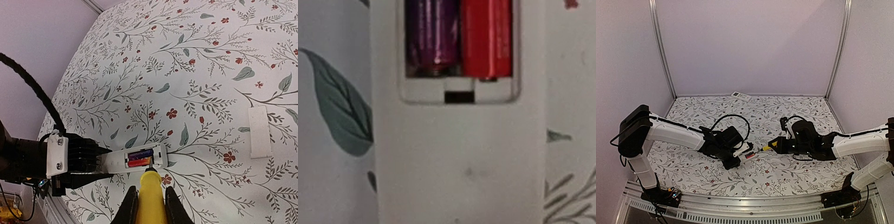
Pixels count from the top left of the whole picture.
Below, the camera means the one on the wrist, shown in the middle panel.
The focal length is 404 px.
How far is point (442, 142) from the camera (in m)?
0.078
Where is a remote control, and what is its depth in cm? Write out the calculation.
Pixel: (458, 179)
Opposite edges: (372, 61), (546, 60)
Apparent size = sqrt((546 - 372)^2 + (61 - 60)^2) = 174 px
Physical size: about 3.4 cm
Distance = focal length * physical size / apparent size = 404 * 3.4 / 174 = 7.9 cm
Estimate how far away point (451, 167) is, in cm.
7.9
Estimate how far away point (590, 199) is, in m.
0.097
